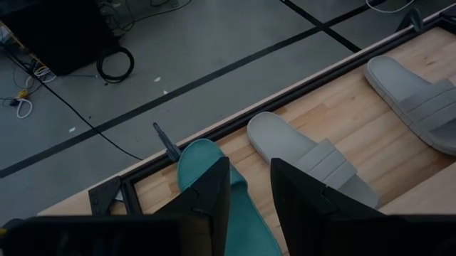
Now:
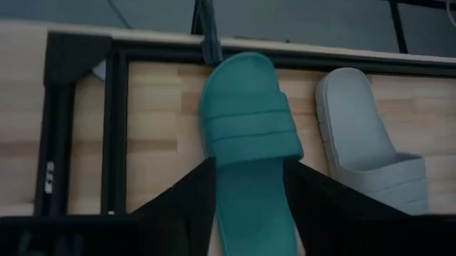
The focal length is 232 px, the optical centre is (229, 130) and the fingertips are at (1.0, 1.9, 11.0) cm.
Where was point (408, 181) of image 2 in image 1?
[326, 156]
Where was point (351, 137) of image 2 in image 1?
[282, 152]
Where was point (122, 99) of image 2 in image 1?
[135, 206]
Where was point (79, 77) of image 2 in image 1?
[109, 206]
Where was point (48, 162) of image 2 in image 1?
out of view
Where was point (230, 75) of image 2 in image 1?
[187, 160]
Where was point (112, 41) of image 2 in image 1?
[120, 177]
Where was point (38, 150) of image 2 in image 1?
out of view
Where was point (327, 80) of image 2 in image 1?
[248, 129]
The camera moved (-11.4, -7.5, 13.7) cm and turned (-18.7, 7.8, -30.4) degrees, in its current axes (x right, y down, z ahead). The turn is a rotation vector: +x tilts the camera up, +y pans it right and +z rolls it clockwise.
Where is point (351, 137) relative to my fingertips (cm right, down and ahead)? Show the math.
Match in image 1: (282, 152)
Lens distortion: small
Corrected for the turn = (282, 152) rotated by (18.7, -7.8, 30.4) degrees = (253, 95)
Disparity in x = 253 − 351 = -98 px
Pixels from centre = 253 − 229 = 24 px
Depth = (focal length × move right − pixels from centre × move ahead) / disparity = (232 × (-11.4) − 24 × 13.7) / (-98) = (-2644.8 − 328.8) / (-98) = -2973.6 / (-98) = 30.3 cm
Right of the camera ≈ 16.1 cm
Down from the camera ≈ 0.9 cm
From the fingertips = (right, down, depth) − fingertips = (16.1, 0.9, 30.3) − (1.0, 1.9, 11.0) = (15.1, -1.0, 19.3) cm
Is that point where the fingertips would close? no
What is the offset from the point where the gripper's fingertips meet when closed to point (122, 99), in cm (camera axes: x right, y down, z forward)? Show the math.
Match in image 1: (135, 206)
Lens distortion: small
Corrected for the turn = (135, 206) rotated by (18.7, -7.8, 30.4) degrees = (91, 65)
Disparity in y = 65 − 99 = -34 px
Pixels from centre = 65 − 130 = -65 px
Depth = (focal length × move down − pixels from centre × move ahead) / disparity = (232 × (-7.5) − (-65) × 13.7) / (-34) = (-1740 − (-890.5)) / (-34) = -849.5 / (-34) = 25.0 cm
Right of the camera ≈ -11.7 cm
Down from the camera ≈ -3.4 cm
From the fingertips = (right, down, depth) − fingertips = (-11.7, -3.4, 25.0) − (1.0, 1.9, 11.0) = (-12.7, -5.3, 14.0) cm
Is that point where the fingertips would close? no
